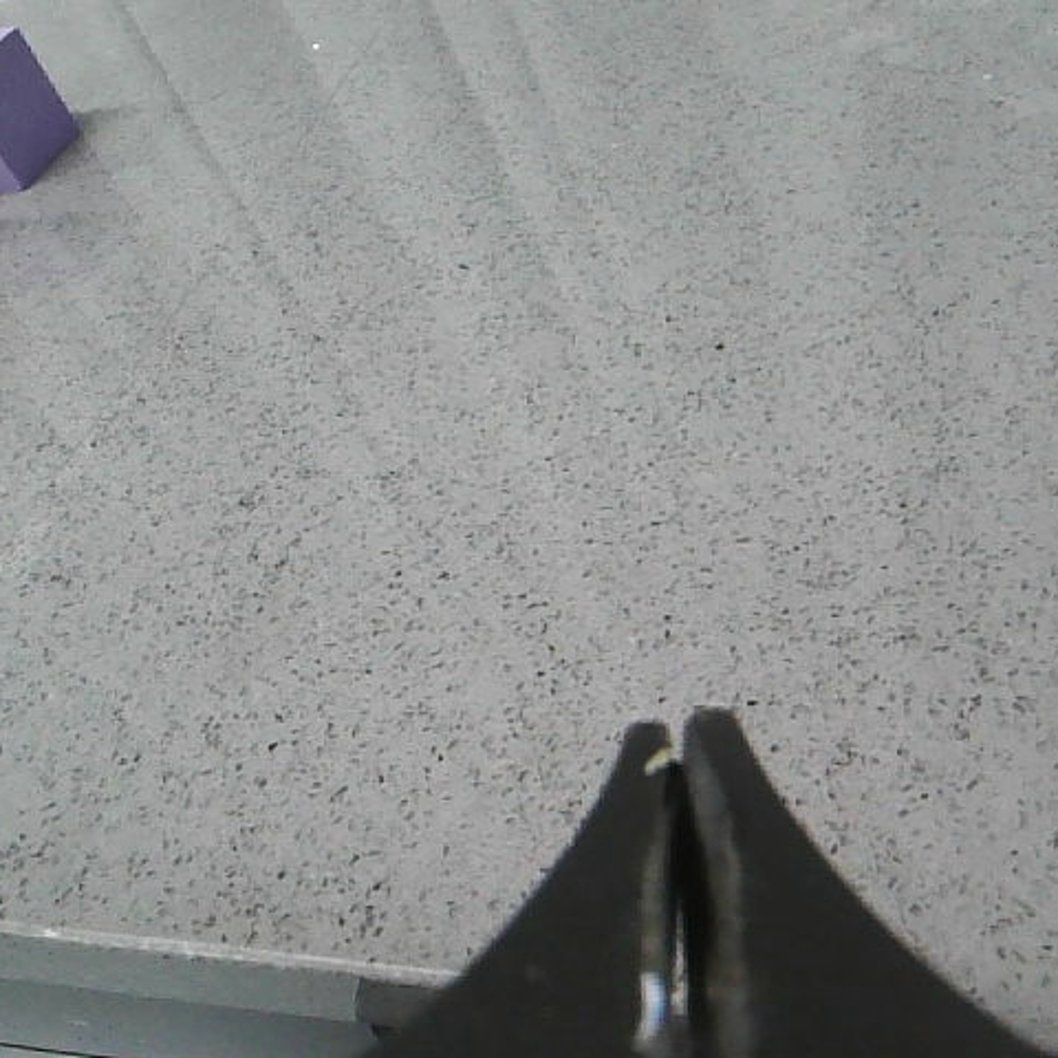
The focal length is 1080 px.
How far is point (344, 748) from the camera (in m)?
0.293
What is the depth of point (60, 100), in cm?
58.3
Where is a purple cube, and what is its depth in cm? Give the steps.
Location: (25, 120)
Edge pixels: (27, 45), (27, 186)
Apparent size = 186 - 45 = 141 px
Real size ~ 7.2 cm
Distance = focal length * real size / apparent size = 1080 * 7.2 / 141 = 55.1 cm
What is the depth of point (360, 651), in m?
0.314
